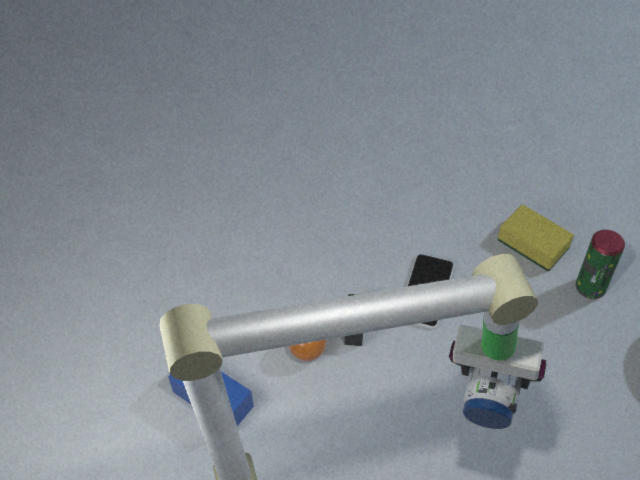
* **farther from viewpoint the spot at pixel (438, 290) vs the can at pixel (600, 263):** the can at pixel (600, 263)
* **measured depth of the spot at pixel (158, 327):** 1.52 m
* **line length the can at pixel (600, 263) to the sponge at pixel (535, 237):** 0.15 m
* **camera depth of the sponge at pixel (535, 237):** 1.57 m
